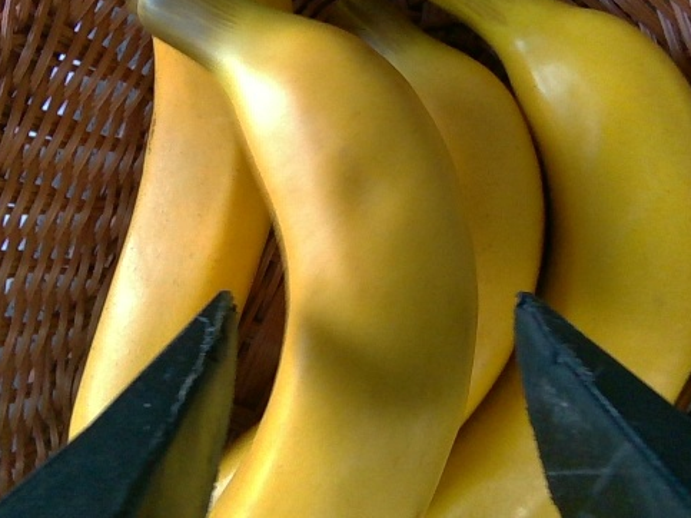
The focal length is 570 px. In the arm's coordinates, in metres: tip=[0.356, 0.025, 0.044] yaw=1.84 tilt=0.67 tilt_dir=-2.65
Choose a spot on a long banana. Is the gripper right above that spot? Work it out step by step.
Long banana: pixel (198, 232)
Where the gripper would land: (371, 309)
Error right in the image: about -0.047 m
Error up in the image: about 0.014 m
Image right, in the arm's axes = (cos(yaw), sin(yaw)) = (cos(1.84), sin(1.84)) = (-0.266, 0.964)
Image up, in the arm's axes = (-sin(yaw), cos(yaw)) = (-0.964, -0.266)
Move = error right * image right + error up * image up = -0.047 * (-0.266, 0.964) + 0.014 * (-0.964, -0.266) = (-0.001, -0.049) m
New position = tip + move = (0.356, 0.025) + (-0.001, -0.049) = (0.355, -0.024) m
Distance to move = sqrt((-0.001)^2 + (-0.049)^2) = 0.049 m
Lined up (within 0.02 m)? 0.049 >= 0.02, so no
